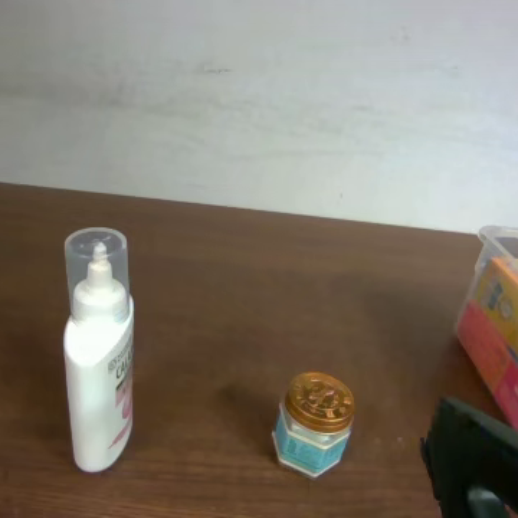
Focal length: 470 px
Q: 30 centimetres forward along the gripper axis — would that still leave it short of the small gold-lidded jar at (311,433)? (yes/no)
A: No.
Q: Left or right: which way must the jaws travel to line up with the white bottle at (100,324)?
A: Left.
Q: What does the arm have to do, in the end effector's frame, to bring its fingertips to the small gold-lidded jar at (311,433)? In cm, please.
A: Right by 6.0 centimetres / down by 13.2 centimetres / forward by 12.3 centimetres.
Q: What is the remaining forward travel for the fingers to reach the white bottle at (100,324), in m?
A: Roughly 0.118 metres.
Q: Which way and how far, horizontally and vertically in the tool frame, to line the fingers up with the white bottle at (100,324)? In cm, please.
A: Left by 5.1 centimetres / down by 5.5 centimetres.
